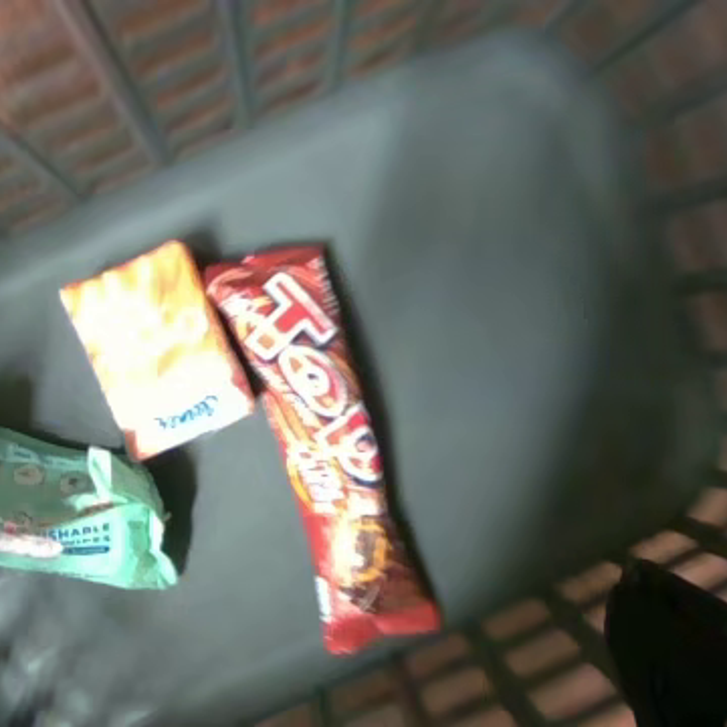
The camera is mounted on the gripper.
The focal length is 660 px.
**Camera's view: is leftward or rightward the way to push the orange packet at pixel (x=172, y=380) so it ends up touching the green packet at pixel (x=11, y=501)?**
leftward

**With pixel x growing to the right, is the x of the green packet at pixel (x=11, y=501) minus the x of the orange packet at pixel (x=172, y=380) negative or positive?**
negative

